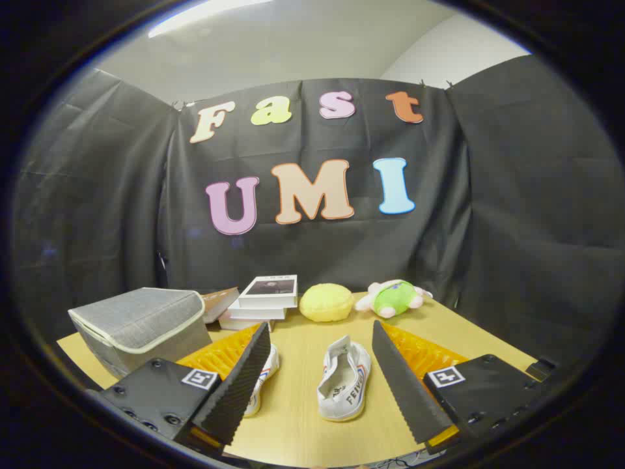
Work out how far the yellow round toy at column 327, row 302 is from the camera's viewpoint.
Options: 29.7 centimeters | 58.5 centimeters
58.5 centimeters
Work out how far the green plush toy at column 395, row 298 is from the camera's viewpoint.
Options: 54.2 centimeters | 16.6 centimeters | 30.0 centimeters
54.2 centimeters
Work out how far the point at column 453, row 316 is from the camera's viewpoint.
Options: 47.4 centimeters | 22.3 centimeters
47.4 centimeters
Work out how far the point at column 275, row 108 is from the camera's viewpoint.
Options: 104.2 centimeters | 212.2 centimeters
104.2 centimeters
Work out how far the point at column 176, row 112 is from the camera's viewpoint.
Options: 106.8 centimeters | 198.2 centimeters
106.8 centimeters
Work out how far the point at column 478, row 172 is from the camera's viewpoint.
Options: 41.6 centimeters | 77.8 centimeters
77.8 centimeters
